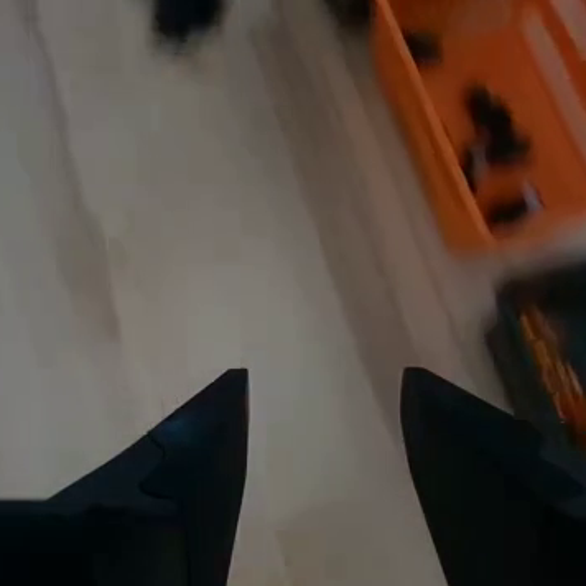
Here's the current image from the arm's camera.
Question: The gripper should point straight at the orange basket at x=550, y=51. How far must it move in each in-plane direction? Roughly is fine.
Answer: 14 cm right; 8 cm up

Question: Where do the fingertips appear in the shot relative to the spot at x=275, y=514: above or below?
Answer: above

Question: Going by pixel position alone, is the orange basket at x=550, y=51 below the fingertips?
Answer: no

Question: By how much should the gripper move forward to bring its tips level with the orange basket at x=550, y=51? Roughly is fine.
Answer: 23 cm

